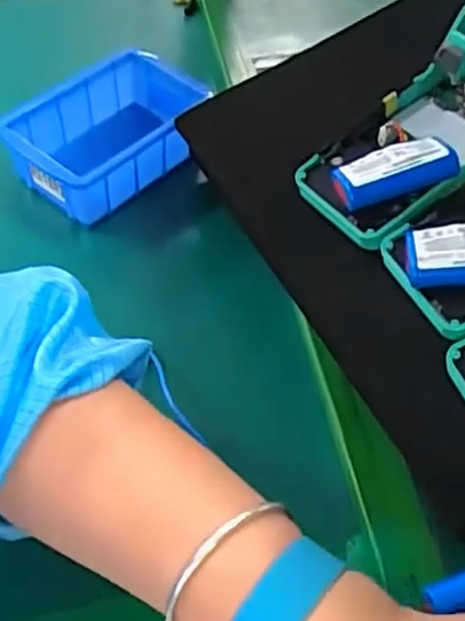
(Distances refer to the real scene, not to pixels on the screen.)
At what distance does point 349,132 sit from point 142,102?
21.9 centimetres

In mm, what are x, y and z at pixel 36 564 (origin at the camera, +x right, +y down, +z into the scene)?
(-106, 137, 385)

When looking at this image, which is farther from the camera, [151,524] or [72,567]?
[72,567]

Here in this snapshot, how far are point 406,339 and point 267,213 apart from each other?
0.423 feet

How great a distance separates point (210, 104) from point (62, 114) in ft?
0.401

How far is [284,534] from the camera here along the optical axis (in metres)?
0.283

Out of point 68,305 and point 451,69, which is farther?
point 451,69

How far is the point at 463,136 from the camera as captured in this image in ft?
1.550

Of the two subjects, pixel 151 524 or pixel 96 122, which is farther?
pixel 96 122

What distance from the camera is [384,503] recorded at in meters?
0.403

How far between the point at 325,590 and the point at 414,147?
0.267 metres

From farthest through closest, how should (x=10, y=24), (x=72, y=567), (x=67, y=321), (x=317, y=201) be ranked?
(x=10, y=24)
(x=317, y=201)
(x=72, y=567)
(x=67, y=321)

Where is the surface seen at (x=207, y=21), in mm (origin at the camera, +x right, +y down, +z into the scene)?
(-24, -284, 711)

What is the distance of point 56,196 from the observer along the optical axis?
1.771ft

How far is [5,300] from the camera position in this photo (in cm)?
30.6

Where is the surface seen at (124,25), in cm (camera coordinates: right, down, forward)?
(-11.0, -28.8, 73.0)

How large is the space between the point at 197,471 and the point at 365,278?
0.200 metres

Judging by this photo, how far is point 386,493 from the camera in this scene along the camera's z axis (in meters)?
0.406

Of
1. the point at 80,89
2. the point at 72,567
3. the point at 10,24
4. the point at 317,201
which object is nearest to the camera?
the point at 72,567

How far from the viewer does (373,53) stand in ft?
1.606

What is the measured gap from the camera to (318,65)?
50.8 centimetres

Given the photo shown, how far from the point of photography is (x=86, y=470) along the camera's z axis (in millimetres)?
283
